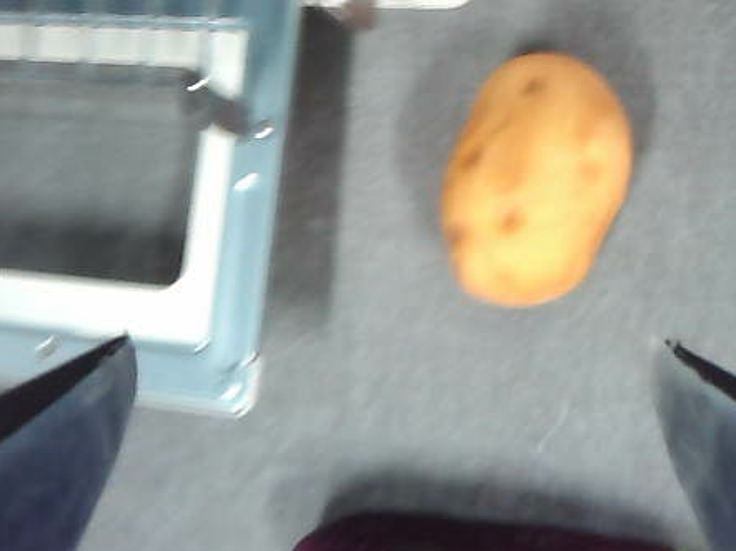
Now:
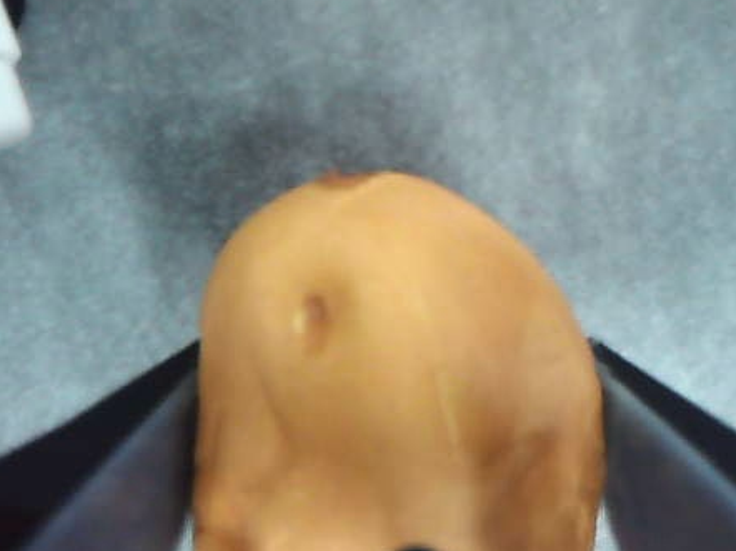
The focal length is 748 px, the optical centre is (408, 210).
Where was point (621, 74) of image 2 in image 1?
[705, 76]
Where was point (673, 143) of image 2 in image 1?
[718, 116]
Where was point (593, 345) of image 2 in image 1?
on the gripper
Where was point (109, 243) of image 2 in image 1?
[441, 74]
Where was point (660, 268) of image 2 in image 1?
[692, 172]
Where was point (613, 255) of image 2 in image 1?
[672, 158]
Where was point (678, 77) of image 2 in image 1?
[731, 86]
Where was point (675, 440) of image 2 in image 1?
on the gripper
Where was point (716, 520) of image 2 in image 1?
on the gripper
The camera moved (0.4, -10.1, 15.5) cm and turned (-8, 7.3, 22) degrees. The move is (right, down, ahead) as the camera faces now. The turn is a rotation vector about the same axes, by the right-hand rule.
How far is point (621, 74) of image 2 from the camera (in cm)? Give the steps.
Match in image 1: (705, 76)
Lens distortion: small
With the camera's turn undone = (705, 76) rotated by (8, -7.3, -22) degrees = (521, -112)
Disparity in y = -112 - 74 = -186 px
Pixels from centre = -112 - 210 = -322 px
Depth = (focal length · move down - pixels from centre · move ahead) / disparity = (748 · (-10.1) - (-322) · 15.5) / (-186) = (-7554.8 - (-4991)) / (-186) = -2563.8 / (-186) = 13.8 cm
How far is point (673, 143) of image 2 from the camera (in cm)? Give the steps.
Match in image 1: (718, 116)
Lens distortion: small
With the camera's turn undone = (718, 116) rotated by (8, -7.3, -22) degrees = (546, -77)
Disparity in y = -77 - 143 = -220 px
Pixels from centre = -77 - 210 = -287 px
Depth = (focal length · move down - pixels from centre · move ahead) / disparity = (748 · (-10.1) - (-287) · 15.5) / (-220) = (-7554.8 - (-4448.5)) / (-220) = -3106.3 / (-220) = 14.1 cm
